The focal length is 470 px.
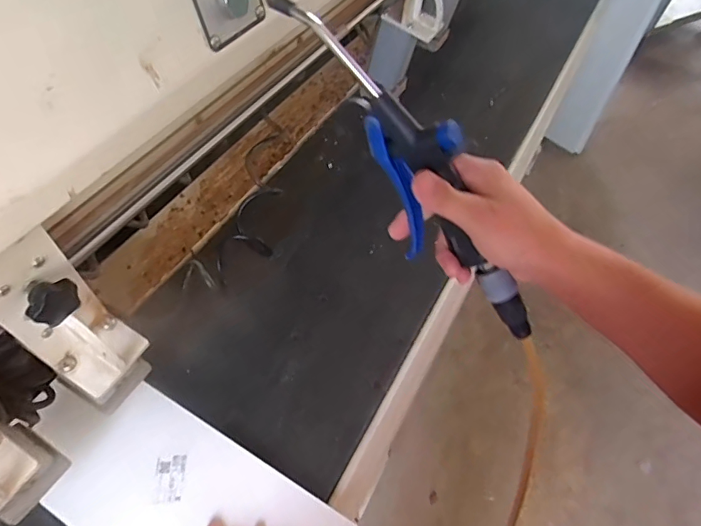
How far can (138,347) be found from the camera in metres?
0.459

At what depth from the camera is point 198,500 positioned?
58.8cm

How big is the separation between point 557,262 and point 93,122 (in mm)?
330

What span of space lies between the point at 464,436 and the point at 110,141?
1.458 metres

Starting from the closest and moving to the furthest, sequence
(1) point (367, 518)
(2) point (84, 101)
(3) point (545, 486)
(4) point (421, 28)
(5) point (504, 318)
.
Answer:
(2) point (84, 101) < (5) point (504, 318) < (4) point (421, 28) < (1) point (367, 518) < (3) point (545, 486)

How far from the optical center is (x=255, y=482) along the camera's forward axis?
1.984 ft

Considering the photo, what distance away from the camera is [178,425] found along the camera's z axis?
63.6cm

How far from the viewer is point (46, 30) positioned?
0.893 feet

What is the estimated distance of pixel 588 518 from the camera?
1.454 metres

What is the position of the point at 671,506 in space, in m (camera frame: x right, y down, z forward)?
(0.966, 0.729, 1.448)

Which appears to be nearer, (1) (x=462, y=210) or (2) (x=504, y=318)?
(1) (x=462, y=210)

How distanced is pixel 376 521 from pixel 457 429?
376 mm

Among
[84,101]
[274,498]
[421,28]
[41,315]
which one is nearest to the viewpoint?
[84,101]

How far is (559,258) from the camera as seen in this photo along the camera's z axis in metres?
0.329

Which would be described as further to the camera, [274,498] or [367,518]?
[367,518]

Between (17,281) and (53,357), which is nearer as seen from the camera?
(17,281)

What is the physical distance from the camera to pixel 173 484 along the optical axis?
23.45 inches

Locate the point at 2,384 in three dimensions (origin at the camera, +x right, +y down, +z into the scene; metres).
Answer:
(-0.337, 0.117, 0.464)

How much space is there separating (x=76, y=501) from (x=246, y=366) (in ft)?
0.818

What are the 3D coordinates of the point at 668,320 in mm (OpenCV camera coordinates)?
(226, 41, 338)

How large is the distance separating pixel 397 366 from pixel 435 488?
0.880 metres

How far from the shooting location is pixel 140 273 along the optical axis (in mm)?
1073

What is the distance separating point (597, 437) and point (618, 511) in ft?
0.745
